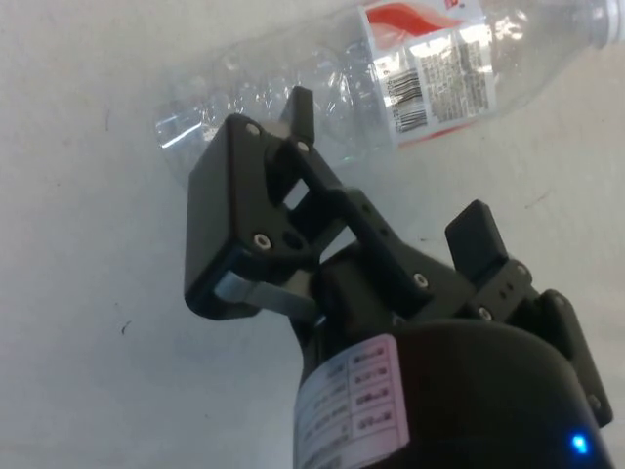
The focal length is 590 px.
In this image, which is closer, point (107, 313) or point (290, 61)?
point (290, 61)

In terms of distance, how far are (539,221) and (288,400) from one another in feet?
0.832

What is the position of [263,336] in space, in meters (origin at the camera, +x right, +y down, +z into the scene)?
(-0.039, 0.070, 0.451)

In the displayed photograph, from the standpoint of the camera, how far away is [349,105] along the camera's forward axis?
0.264 meters

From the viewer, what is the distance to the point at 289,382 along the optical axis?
0.490m

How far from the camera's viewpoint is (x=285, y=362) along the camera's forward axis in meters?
0.474

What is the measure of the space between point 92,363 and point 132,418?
78mm

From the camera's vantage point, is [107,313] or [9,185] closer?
[9,185]

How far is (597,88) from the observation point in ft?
1.074

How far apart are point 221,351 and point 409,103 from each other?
0.272 m

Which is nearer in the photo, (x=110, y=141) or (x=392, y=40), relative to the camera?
(x=392, y=40)

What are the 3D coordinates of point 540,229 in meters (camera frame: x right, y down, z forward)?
(0.148, -0.010, 0.392)

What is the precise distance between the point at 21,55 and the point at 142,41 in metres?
0.061

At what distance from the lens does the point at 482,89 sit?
0.847 ft

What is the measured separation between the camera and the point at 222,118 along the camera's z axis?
266 millimetres

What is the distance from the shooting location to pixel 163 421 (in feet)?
1.706

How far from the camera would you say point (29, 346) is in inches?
17.58

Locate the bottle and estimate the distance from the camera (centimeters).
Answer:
(391, 78), 25.4 centimeters
